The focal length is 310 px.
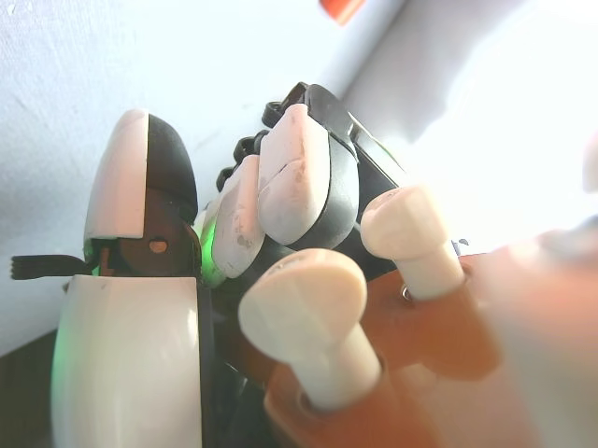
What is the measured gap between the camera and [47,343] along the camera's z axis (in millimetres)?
486

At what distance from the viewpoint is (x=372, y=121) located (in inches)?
17.07

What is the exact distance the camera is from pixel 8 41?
0.485 feet

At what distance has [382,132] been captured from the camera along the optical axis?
43.2 centimetres
